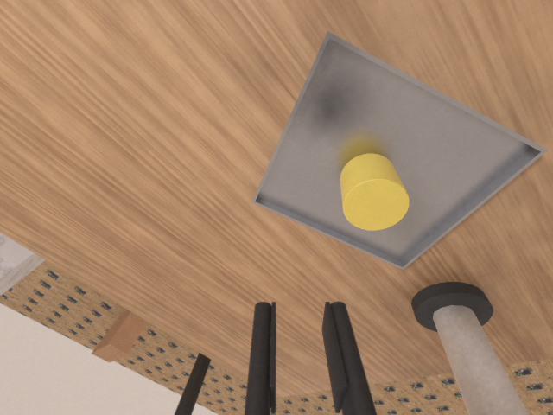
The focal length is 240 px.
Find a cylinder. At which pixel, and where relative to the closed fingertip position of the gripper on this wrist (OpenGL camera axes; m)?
(372, 193), offset (0.067, 0.067, -0.076)

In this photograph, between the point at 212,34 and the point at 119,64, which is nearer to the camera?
the point at 212,34

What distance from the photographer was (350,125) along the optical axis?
22.3 centimetres

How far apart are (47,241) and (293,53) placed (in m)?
0.50

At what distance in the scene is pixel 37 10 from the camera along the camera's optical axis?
215 millimetres

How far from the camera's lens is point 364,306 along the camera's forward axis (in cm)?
37.3

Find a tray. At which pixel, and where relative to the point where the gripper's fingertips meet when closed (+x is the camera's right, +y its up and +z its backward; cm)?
[394, 128], offset (9.4, 12.6, -9.4)

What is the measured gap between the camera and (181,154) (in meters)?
0.27

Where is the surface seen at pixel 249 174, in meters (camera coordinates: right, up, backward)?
(-0.031, 0.038, -0.274)

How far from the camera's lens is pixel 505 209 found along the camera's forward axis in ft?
0.81

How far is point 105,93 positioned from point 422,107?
11.90 inches

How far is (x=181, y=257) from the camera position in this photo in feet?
1.24

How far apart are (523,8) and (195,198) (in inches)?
12.94

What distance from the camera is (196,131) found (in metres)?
0.26

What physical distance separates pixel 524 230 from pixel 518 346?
0.24 m

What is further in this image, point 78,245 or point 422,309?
point 78,245

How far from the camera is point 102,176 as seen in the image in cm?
31.2

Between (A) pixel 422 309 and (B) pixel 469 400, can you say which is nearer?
(B) pixel 469 400

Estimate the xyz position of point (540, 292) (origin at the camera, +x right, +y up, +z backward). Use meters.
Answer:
(0.327, -0.105, -0.300)
